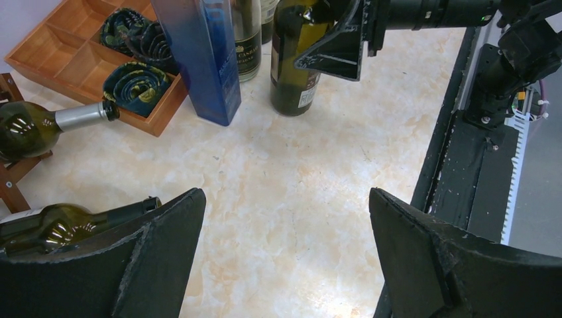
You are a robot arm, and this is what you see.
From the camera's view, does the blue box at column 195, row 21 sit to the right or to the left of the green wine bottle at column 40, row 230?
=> right
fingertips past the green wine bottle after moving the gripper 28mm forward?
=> No.
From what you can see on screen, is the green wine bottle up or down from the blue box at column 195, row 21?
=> down
